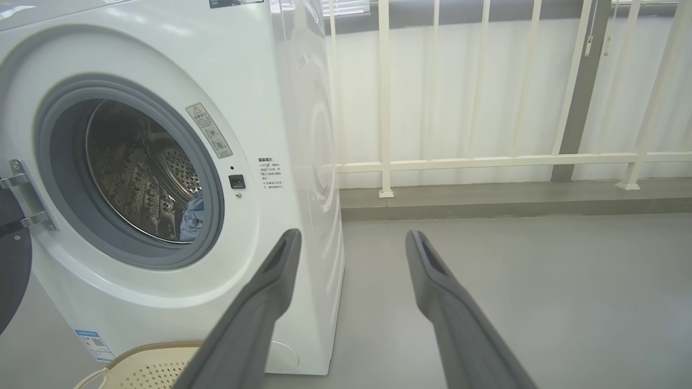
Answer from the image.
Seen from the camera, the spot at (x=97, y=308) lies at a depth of 55 centimeters.
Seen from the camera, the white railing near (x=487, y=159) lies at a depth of 126 centimeters.
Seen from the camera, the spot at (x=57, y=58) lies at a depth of 35 centimeters.
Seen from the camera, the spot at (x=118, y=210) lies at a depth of 56 centimeters.
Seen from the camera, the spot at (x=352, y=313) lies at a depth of 77 centimeters.
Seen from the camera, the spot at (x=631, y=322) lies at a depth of 65 centimeters.
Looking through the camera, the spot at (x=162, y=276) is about 51 centimeters away.
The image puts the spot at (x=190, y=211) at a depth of 57 centimeters.
